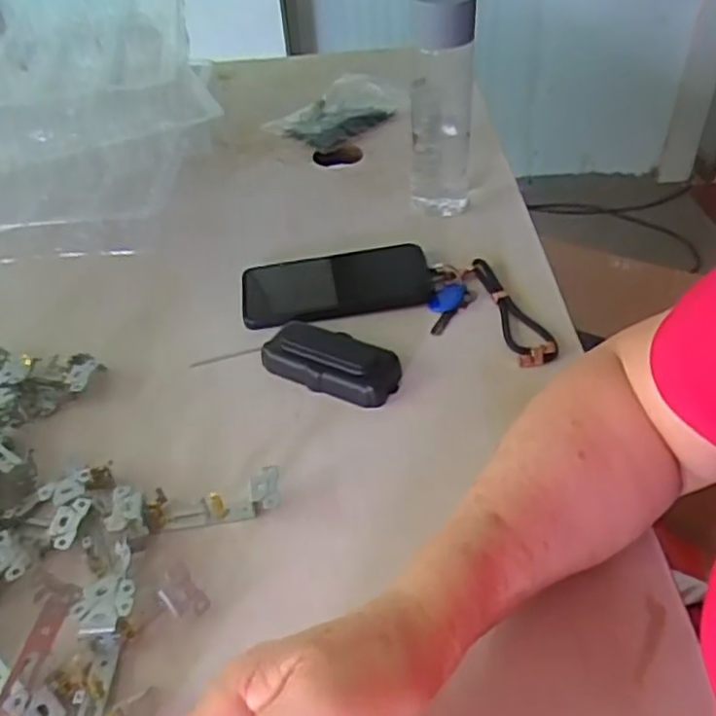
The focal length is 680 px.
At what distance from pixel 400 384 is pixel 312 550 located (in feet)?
0.50

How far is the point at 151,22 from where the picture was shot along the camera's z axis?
2.378ft

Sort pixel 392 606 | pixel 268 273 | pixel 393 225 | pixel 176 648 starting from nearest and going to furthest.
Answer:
pixel 392 606 < pixel 176 648 < pixel 268 273 < pixel 393 225

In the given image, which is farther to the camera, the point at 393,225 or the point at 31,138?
the point at 393,225

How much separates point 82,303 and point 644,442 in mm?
465

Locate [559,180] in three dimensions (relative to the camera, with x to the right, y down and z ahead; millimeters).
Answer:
(684, -601, 2303)

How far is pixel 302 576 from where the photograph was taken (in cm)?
41.0

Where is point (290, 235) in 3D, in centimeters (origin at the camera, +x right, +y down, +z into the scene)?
(-6.6, -11.9, 66.1)

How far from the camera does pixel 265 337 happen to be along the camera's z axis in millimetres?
590

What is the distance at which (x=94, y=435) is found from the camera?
0.49m

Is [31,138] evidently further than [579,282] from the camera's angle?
No

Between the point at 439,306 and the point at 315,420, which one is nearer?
the point at 315,420

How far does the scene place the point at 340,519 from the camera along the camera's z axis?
441 millimetres

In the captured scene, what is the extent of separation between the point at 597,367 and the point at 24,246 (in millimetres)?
454

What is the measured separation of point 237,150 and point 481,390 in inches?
20.85

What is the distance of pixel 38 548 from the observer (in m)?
0.43

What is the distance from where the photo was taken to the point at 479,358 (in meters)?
0.54

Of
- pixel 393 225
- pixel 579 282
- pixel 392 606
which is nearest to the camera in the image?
pixel 392 606

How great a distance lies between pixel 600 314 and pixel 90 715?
0.96m

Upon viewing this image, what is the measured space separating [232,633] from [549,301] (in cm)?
36.7

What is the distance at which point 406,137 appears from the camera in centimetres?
84.2

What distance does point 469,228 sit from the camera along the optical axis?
0.68 metres

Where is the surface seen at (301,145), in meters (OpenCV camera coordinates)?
(-0.071, -0.266, 0.850)
